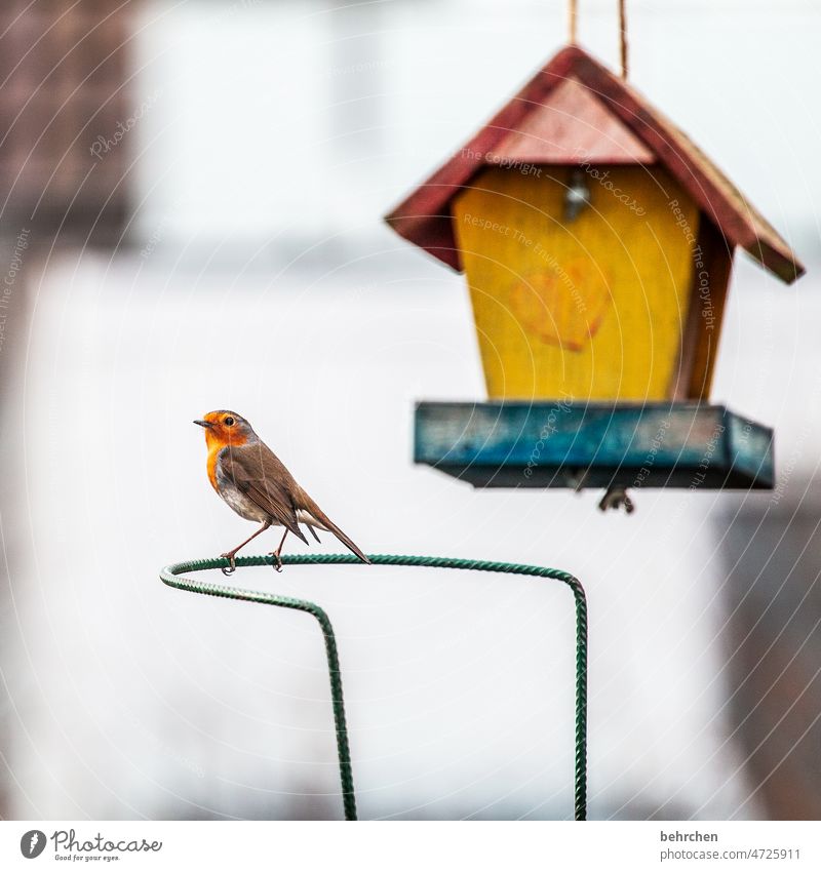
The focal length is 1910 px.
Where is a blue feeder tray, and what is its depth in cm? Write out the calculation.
Position in the image: (595, 446)
Endpoints: (417, 437), (771, 452)
Span in pixels = √((771 − 417)² + (452 − 437)²) = 354 px
True span ≈ 21.9 cm
Distance from the camera = focal length × true span / span in pixels = 1910 × 21.9 / 354 = 118.2 cm
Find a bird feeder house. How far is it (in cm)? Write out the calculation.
Position in the image: (589, 288)
Endpoints: (558, 54), (617, 482)
Span in pixels = √((617 − 558)² + (482 − 54)²) = 432 px
True span ≈ 28.6 cm
Distance from the camera = focal length × true span / span in pixels = 1910 × 28.6 / 432 = 126.4 cm
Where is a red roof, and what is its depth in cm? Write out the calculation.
Position in the image: (588, 134)
Endpoints: (462, 147), (788, 245)
Span in pixels = √((788 − 462)² + (245 − 147)²) = 340 px
True span ≈ 22.7 cm
Distance from the camera = focal length × true span / span in pixels = 1910 × 22.7 / 340 = 127.5 cm
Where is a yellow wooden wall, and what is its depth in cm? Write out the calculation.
Position in the image: (577, 281)
Endpoints: (493, 168), (663, 396)
Span in pixels = √((663 − 493)² + (396 − 168)²) = 284 px
True span ≈ 18.9 cm
Distance from the camera = focal length × true span / span in pixels = 1910 × 18.9 / 284 = 127.1 cm
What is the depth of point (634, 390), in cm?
124.8
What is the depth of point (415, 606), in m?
1.68
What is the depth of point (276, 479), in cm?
123.6
